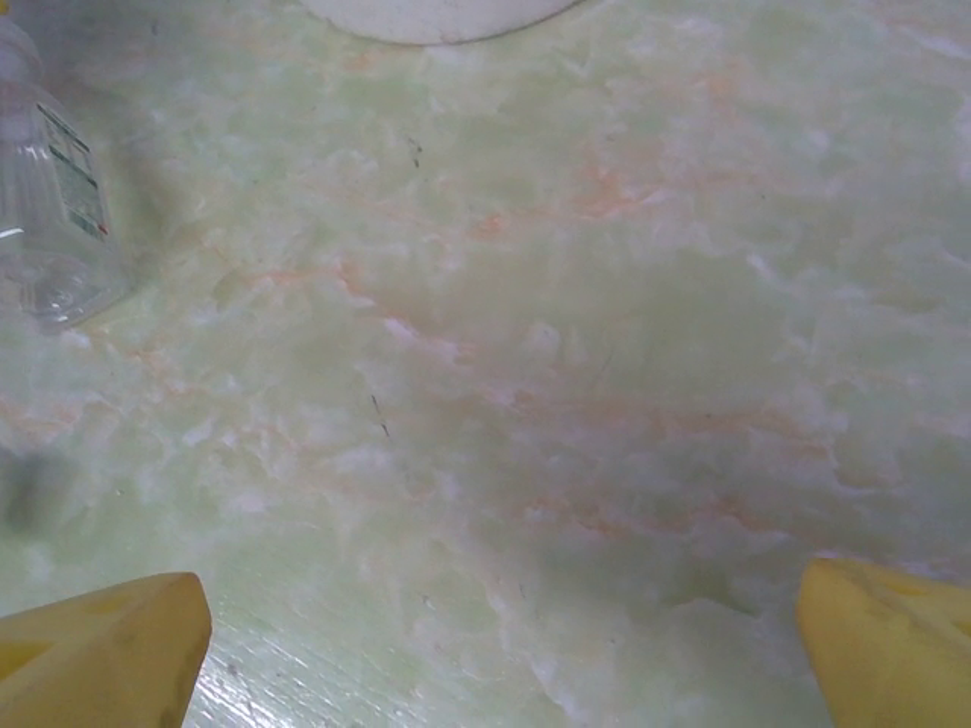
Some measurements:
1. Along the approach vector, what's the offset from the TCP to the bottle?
167 mm.
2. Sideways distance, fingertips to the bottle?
Left by 177 mm.
